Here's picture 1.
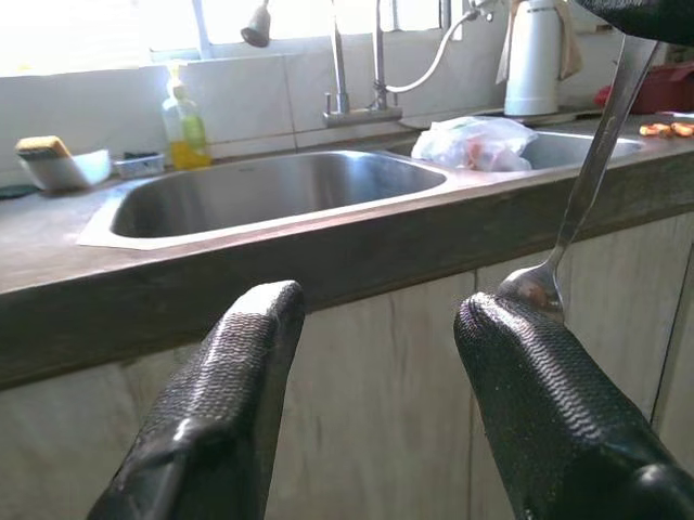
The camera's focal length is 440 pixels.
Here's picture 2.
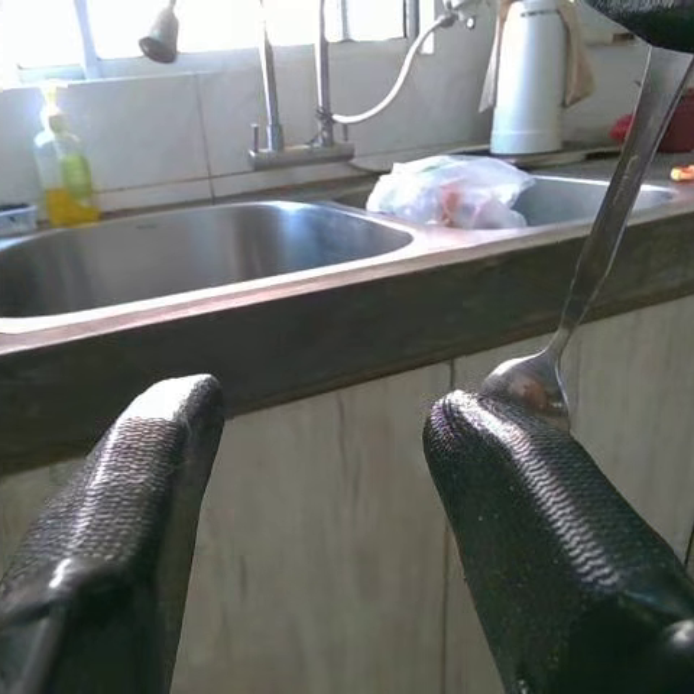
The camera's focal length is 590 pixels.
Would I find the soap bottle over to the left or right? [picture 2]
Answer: left
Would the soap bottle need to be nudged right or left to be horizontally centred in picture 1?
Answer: right
